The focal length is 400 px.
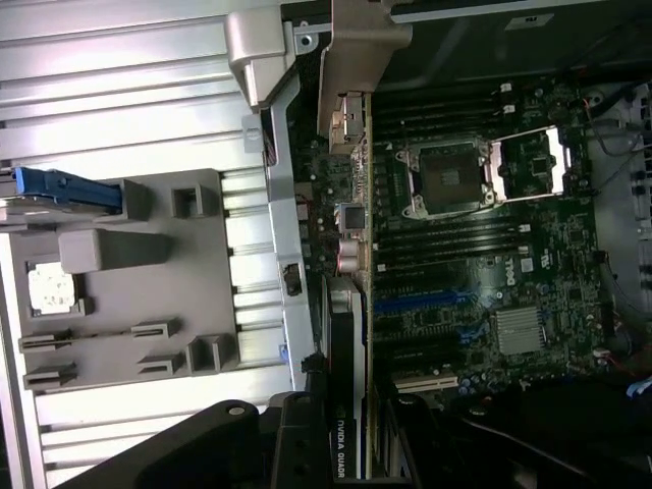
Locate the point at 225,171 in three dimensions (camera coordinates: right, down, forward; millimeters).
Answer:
(-102, -80, 413)

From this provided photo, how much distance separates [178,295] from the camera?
0.410 m

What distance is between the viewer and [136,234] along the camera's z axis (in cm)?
34.3

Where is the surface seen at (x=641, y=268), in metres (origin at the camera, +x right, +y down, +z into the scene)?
(0.333, 0.020, 0.417)

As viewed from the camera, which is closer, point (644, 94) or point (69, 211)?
point (69, 211)

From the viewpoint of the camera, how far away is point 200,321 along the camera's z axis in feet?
1.348

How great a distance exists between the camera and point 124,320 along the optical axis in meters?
0.408

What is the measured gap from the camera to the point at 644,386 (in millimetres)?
313

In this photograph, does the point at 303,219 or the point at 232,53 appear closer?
the point at 232,53

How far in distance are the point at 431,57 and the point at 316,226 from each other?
178mm

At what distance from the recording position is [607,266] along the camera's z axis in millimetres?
370

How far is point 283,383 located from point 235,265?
5.20 inches

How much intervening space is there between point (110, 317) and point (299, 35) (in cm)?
33.0

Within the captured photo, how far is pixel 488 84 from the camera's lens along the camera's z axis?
390mm

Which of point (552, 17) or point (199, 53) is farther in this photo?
point (199, 53)

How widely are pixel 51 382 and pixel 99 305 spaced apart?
0.083 metres

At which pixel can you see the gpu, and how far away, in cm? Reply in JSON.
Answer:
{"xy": [343, 367], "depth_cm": 14.0}

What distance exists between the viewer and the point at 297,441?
0.087 metres
